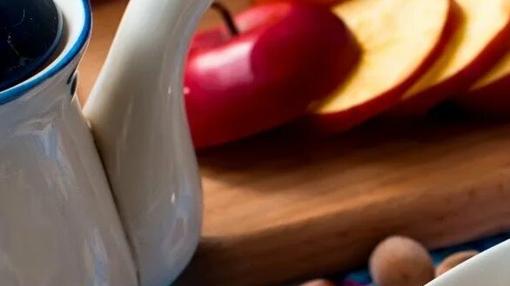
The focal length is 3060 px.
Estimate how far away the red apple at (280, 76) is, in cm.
77.5
